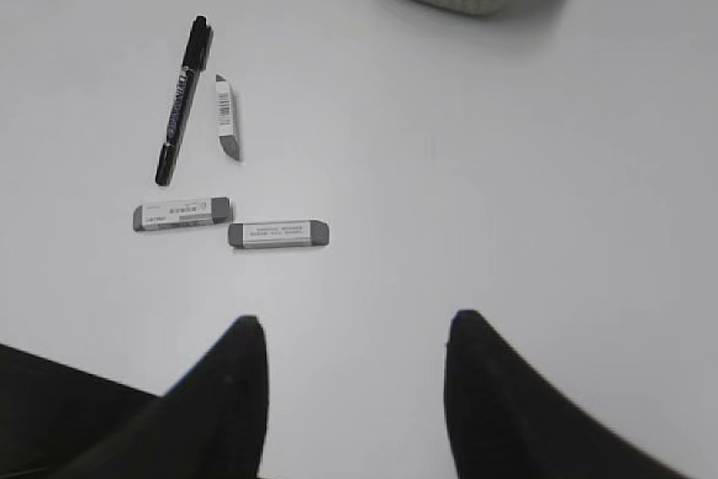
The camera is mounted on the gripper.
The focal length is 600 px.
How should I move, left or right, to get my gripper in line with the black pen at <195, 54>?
left

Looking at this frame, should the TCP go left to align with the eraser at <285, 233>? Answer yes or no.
yes

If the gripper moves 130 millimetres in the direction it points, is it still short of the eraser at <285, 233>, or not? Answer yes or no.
yes

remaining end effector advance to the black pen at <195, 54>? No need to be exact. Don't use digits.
three hundred sixty-two millimetres

